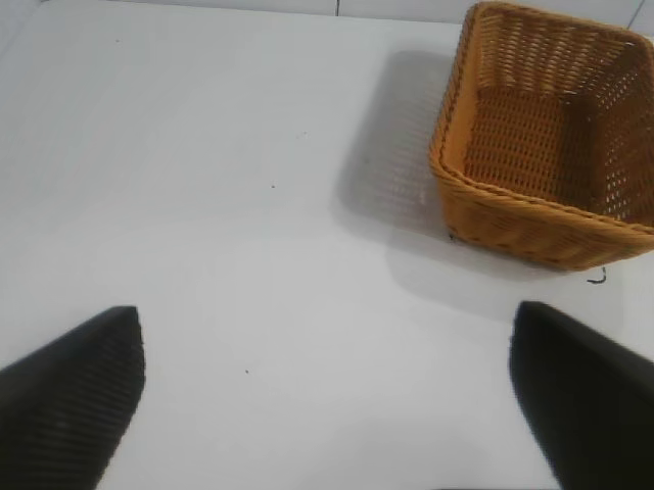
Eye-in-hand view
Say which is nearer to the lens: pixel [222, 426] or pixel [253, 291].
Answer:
pixel [222, 426]
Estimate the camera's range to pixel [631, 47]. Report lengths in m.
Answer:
0.527
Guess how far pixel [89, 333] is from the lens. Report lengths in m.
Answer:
0.102
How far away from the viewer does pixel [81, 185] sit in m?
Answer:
0.473
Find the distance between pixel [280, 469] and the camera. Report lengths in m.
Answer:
0.344
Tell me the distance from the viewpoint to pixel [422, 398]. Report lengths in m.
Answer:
0.379
